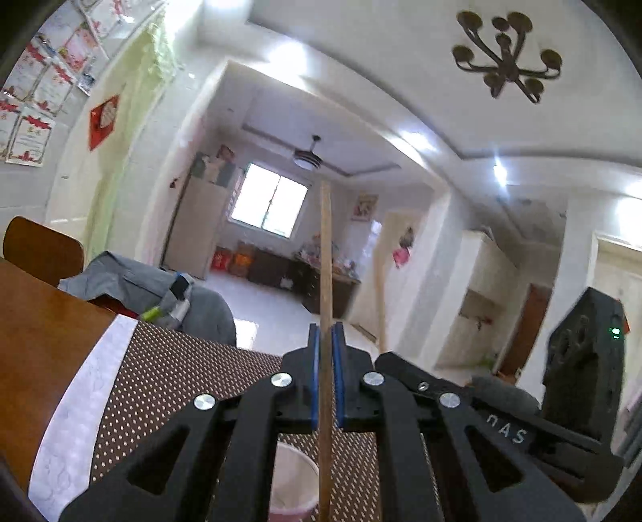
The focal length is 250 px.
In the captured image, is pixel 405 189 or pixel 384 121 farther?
pixel 405 189

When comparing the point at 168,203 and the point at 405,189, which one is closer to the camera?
the point at 168,203

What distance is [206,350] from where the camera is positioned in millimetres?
461

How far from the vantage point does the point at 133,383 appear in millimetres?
259

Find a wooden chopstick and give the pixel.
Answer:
[325,257]

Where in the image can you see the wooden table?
[36,341]

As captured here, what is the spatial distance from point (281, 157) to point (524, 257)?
5.264 m

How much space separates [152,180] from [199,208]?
5.143 feet

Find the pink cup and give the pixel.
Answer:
(291, 482)

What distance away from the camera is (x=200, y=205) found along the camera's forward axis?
3061mm

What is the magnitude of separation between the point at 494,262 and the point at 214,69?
4348 millimetres

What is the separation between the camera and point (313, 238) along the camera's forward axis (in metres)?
5.209

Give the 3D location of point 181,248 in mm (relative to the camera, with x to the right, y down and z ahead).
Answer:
(-1992, -290, 3055)

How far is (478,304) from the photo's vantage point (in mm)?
3235

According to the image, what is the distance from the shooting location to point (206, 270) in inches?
129.75

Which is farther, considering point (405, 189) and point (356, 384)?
point (405, 189)

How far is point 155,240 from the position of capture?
211.8 cm

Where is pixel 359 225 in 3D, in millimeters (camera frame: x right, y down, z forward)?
(701, -851, 4669)

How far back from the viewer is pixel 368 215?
178.44 inches

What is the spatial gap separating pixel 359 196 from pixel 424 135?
108.89 inches
